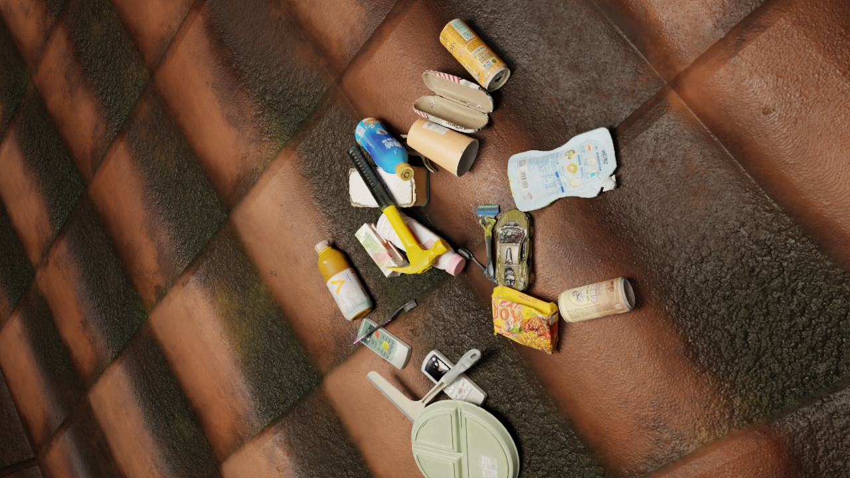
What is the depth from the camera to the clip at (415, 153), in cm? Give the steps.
Edge pixels: (399, 135), (434, 173)
Physical size across the line of sight ≈ 10.3 cm
Apparent size = √((434 - 399)² + (173 - 135)²) = 52 px
Focal length ≈ 610 px
Depth = focal length × physical size / apparent size = 610 × 10.3 / 52 = 120.8 cm
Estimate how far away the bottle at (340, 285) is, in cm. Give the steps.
Edge pixels: (320, 241), (362, 317)
Physical size across the line of sight ≈ 19.2 cm
Apparent size = √((362 - 320)² + (317 - 241)²) = 87 px
Depth = focal length × physical size / apparent size = 610 × 19.2 / 87 = 134.6 cm
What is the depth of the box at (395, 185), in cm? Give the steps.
Edge pixels: (349, 188), (429, 187)
Physical size across the line of sight ≈ 16.6 cm
Apparent size = √((429 - 349)² + (188 - 187)²) = 80 px
Depth = focal length × physical size / apparent size = 610 × 16.6 / 80 = 126.6 cm
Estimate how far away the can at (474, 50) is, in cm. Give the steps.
Edge pixels: (445, 25), (503, 85)
Physical size across the line of sight ≈ 15.5 cm
Apparent size = √((503 - 445)² + (85 - 25)²) = 83 px
Depth = focal length × physical size / apparent size = 610 × 15.5 / 83 = 113.9 cm
